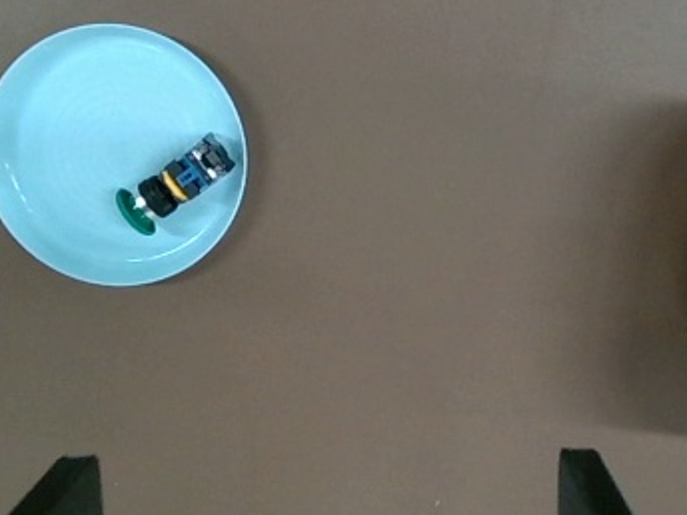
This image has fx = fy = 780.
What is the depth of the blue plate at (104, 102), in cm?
55.2
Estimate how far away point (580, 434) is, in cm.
59.5
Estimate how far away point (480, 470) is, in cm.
59.9
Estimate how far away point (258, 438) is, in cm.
59.1
